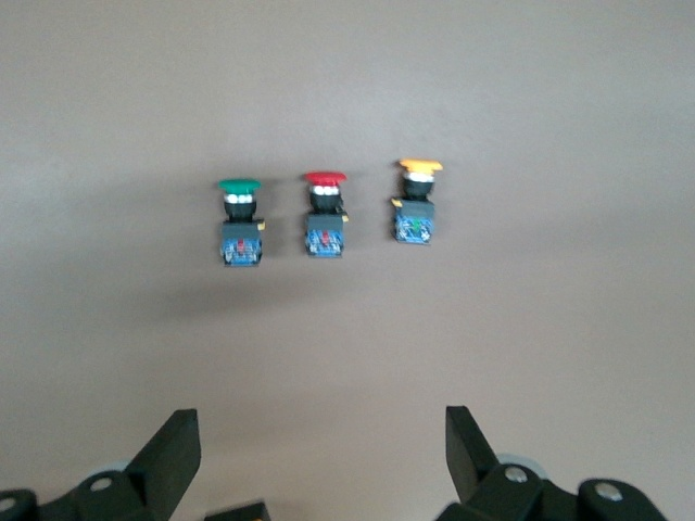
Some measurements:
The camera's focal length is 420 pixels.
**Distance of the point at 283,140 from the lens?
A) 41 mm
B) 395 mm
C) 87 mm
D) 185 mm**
B) 395 mm

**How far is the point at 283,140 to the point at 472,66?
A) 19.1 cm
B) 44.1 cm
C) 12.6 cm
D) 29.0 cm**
A) 19.1 cm

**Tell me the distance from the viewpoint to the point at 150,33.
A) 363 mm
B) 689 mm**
A) 363 mm

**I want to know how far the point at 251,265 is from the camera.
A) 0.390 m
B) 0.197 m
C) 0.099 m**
A) 0.390 m

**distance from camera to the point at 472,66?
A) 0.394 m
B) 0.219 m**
A) 0.394 m

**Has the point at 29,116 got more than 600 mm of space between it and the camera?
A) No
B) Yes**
A) No

